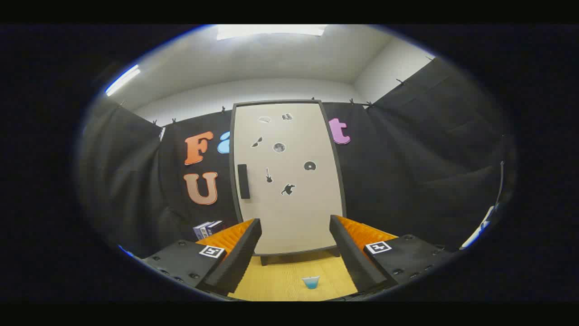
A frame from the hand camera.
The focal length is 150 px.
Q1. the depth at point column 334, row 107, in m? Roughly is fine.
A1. 1.18 metres

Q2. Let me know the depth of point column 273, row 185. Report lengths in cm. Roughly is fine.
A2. 52 centimetres

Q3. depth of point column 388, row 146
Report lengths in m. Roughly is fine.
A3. 1.05 metres

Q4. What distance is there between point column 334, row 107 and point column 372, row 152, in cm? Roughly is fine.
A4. 56 centimetres

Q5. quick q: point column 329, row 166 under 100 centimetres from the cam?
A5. yes

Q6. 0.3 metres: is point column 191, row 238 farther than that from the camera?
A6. yes

